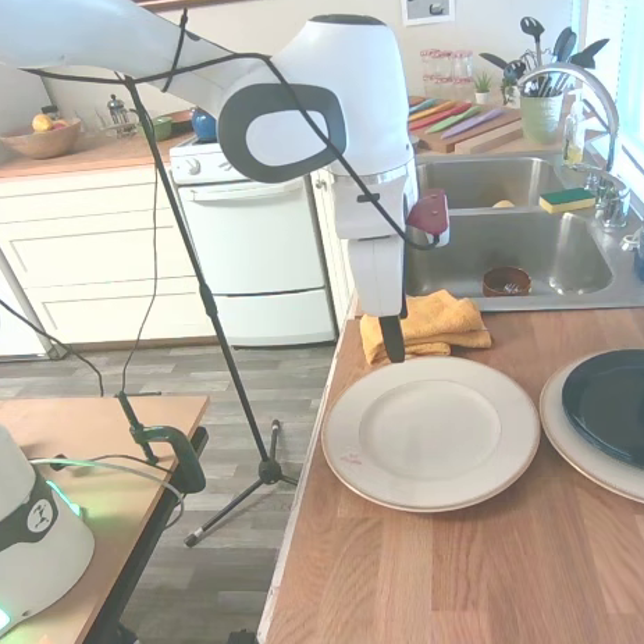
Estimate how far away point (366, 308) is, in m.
0.514
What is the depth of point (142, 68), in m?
0.507
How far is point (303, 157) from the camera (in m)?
0.465
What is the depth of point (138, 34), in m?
0.489
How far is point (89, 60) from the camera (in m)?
0.472
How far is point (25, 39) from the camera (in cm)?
39.7
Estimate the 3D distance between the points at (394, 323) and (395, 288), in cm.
7.9
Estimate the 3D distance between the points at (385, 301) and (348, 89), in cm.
18.9
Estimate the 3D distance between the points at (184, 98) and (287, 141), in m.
0.160
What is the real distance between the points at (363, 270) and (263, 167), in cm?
12.5
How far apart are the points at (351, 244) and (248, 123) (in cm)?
13.5
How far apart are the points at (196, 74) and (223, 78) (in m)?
0.025
